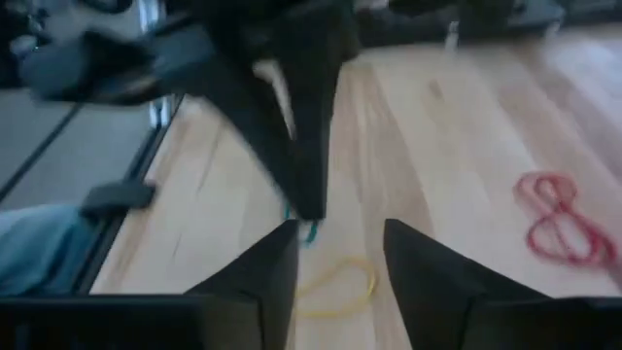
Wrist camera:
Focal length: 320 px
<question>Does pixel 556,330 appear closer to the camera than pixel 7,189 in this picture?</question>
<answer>yes</answer>
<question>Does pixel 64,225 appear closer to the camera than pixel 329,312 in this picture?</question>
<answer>no</answer>
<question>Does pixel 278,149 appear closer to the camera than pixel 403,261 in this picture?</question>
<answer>no</answer>
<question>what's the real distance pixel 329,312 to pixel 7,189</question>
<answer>approximately 1992 mm</answer>
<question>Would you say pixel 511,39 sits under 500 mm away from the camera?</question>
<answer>yes</answer>
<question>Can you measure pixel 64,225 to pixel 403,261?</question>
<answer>approximately 288 mm</answer>
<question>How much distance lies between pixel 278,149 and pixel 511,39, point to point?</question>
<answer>approximately 361 mm</answer>
